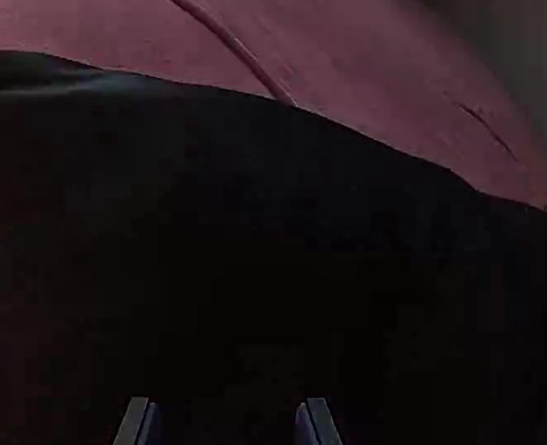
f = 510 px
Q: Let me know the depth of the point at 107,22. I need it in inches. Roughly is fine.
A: 14 inches
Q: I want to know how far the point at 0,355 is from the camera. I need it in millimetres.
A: 141 millimetres
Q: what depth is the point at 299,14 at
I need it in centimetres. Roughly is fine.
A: 62 centimetres
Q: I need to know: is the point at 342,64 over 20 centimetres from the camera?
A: Yes
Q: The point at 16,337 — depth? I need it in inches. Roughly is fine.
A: 6 inches
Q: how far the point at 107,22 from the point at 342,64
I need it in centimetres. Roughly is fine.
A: 30 centimetres
